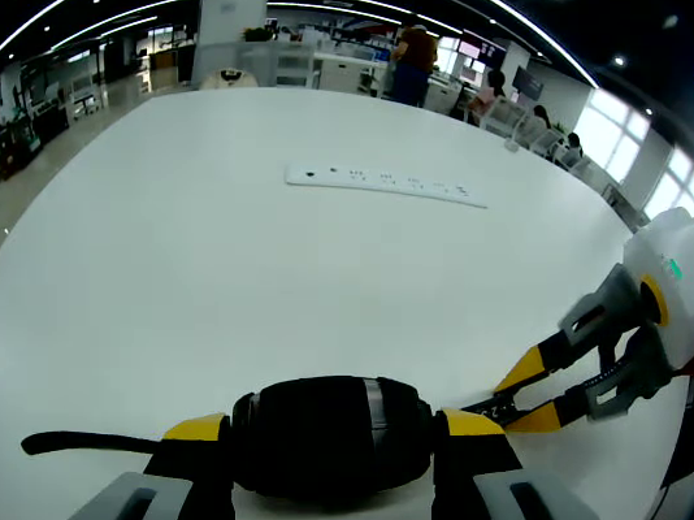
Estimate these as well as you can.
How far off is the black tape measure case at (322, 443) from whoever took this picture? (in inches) ~2.6in.
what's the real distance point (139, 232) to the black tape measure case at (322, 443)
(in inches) ~10.3in.
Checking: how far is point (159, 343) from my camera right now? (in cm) ~15.0cm.
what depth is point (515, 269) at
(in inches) ~11.3in.
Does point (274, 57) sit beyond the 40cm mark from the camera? Yes.
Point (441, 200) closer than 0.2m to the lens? No.
